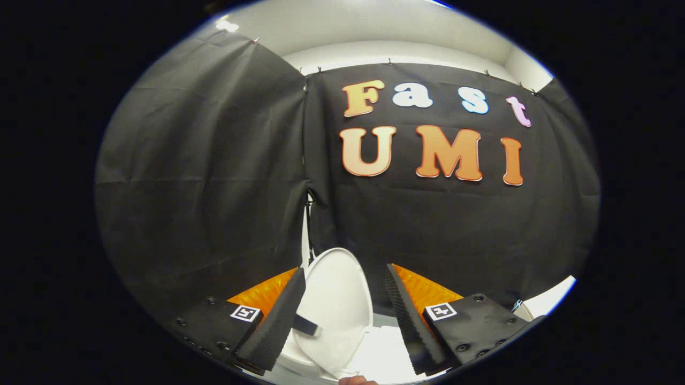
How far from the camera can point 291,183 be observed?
103.9 cm

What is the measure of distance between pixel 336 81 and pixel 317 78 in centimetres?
20.0

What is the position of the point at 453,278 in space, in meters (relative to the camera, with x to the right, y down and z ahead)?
(0.638, 0.549, 0.816)

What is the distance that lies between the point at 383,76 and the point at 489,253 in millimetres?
1466

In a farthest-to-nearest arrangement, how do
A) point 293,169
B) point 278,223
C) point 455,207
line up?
point 293,169 > point 278,223 > point 455,207

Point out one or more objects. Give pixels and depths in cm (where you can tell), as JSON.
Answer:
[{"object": "black cloth wall", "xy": [214, 187], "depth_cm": 55.7}, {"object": "white toilet lid", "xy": [337, 305]}]

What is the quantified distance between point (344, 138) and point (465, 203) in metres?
0.838

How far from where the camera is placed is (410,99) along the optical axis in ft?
2.813

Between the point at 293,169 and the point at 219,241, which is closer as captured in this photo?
the point at 219,241

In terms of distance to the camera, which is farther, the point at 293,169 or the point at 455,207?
the point at 293,169

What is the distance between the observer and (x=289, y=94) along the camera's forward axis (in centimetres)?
94.1

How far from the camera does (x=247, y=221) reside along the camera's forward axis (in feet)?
2.365

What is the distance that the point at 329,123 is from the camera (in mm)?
1092

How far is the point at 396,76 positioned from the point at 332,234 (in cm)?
137.2

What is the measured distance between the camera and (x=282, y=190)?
0.961 meters

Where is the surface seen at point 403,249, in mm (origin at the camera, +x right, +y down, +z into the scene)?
(322, 330, 942)

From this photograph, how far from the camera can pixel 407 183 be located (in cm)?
90.6

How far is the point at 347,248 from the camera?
3.719 ft
